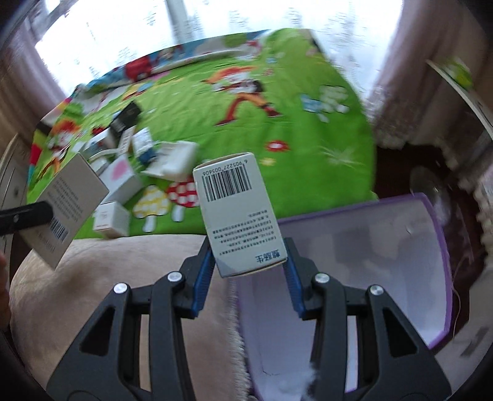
What's the span of the small white box @ (243, 234) along its longest direction?
a. 13.1 cm
b. 51.3 cm
c. 6.7 cm
d. 26.0 cm
c. 6.7 cm
So how far away from us is the small white box @ (243, 234) in this picture?
a. 10.0 cm
b. 19.1 cm
a. 10.0 cm
Planning a pinch grasp on the small white box @ (243, 234): how wide is it?
a. 5.4 cm
b. 3.8 cm
c. 2.7 cm
b. 3.8 cm
